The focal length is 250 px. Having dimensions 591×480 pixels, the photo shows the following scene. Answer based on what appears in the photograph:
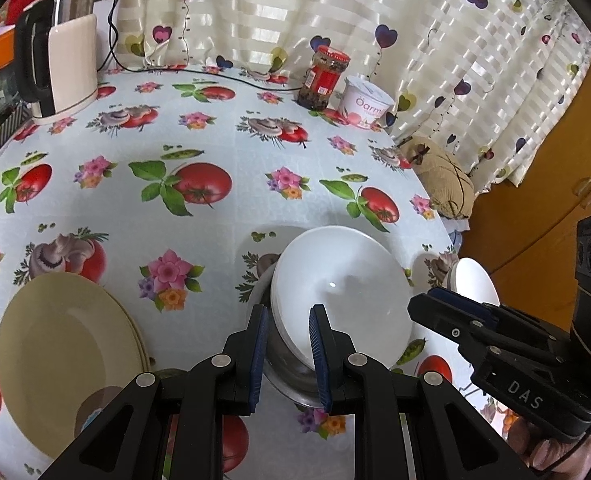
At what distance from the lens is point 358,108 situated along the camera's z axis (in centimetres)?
45.0

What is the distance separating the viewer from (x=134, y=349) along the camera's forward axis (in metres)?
0.127

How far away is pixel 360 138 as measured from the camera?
458mm

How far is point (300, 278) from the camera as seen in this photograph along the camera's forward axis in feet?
0.553

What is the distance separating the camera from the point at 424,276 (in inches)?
11.89

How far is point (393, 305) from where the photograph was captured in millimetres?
167

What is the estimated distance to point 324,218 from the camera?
0.960 ft

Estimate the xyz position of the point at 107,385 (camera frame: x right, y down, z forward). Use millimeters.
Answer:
(-125, 97, 110)

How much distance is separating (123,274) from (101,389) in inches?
4.04

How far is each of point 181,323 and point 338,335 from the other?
140mm

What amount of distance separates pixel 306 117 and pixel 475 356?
1.481ft

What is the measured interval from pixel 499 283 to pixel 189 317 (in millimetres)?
1073

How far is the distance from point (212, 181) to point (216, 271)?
0.370 feet

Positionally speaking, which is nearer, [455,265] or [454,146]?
[455,265]

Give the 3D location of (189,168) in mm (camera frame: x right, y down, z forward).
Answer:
(-124, -86, 268)

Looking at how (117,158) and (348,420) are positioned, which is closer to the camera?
(348,420)

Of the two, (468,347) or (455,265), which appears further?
(455,265)

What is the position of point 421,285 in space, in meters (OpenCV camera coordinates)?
(0.164, 0.058, 0.291)

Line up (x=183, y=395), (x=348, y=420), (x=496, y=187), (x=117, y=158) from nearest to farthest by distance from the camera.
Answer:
(x=183, y=395) → (x=348, y=420) → (x=117, y=158) → (x=496, y=187)

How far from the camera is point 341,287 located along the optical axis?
184 millimetres

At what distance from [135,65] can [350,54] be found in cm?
50.8

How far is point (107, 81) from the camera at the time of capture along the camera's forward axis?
332 millimetres

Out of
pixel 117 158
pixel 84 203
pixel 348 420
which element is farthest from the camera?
pixel 117 158
